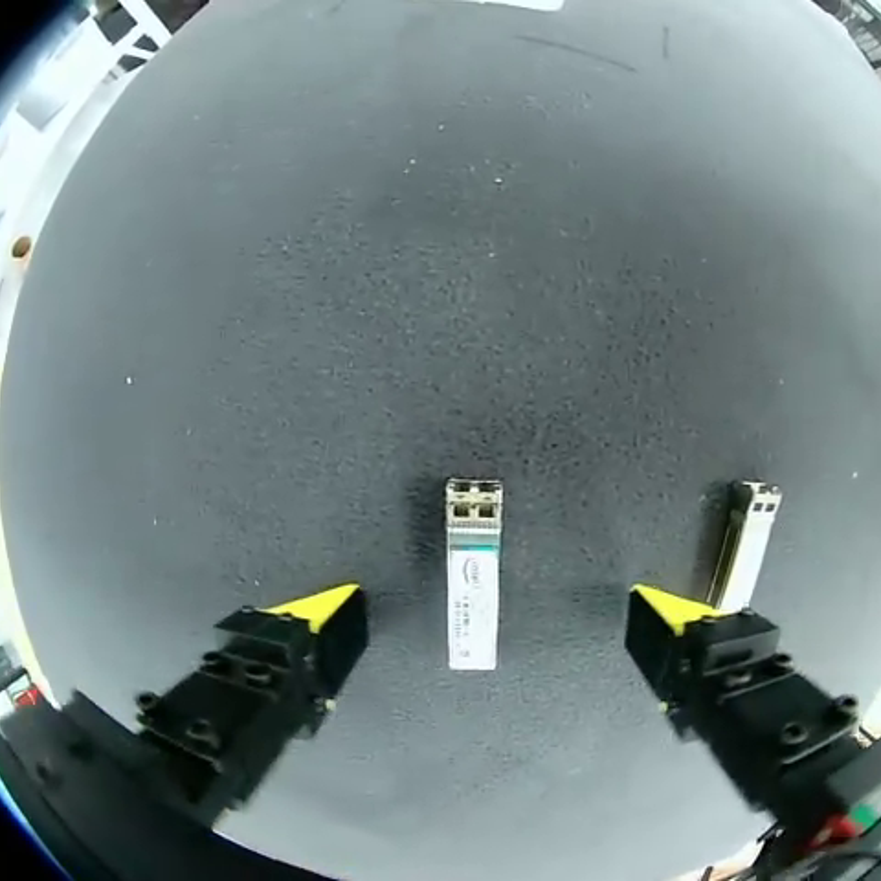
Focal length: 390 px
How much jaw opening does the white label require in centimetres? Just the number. 1.4
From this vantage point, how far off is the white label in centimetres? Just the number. 9.8
